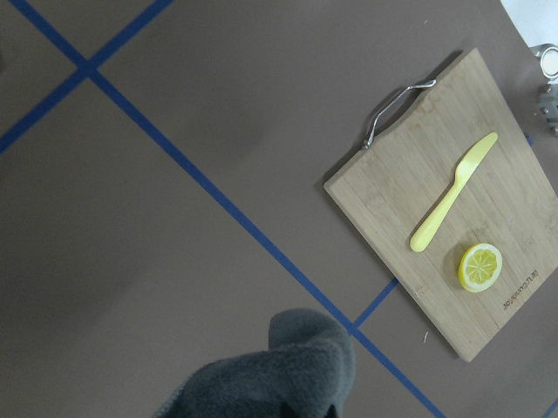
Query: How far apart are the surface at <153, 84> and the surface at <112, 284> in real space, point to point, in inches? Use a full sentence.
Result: The estimated distance from the surface at <112, 284> to the surface at <153, 84> is 7.7 in.
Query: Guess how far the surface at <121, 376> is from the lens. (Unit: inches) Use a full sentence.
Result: From the lens, the surface at <121, 376> is about 16.3 in away.
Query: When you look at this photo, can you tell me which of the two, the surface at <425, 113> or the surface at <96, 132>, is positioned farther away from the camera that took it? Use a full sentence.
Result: Looking at the surface at <425, 113> and the surface at <96, 132>, the one further back is the surface at <425, 113>.
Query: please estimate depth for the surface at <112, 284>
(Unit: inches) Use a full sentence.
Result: From the viewpoint of this photo, the surface at <112, 284> is 15.5 in away.
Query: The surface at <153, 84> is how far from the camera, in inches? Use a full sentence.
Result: The camera's distance to the surface at <153, 84> comes out to 14.7 in.
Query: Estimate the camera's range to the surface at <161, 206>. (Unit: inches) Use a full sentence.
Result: The camera sees the surface at <161, 206> at a depth of 15.6 in.
